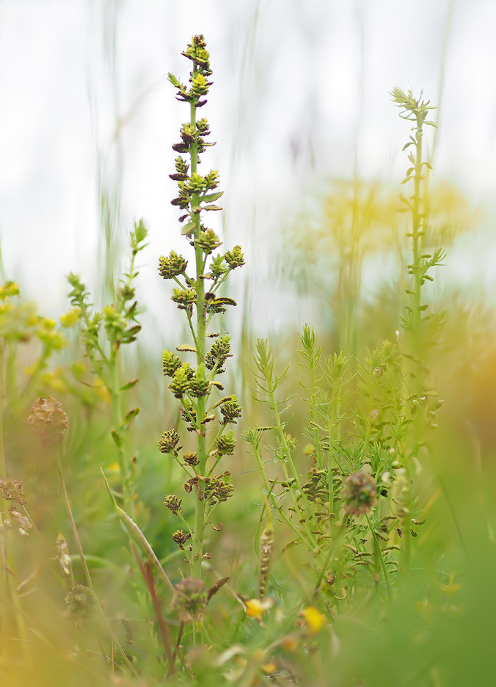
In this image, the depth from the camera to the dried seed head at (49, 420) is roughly 0.259 m.
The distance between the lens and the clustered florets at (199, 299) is 0.269 m.
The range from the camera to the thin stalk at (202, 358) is 0.264 m.
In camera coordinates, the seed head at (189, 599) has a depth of 0.219 m.
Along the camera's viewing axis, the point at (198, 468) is 0.272 m out.
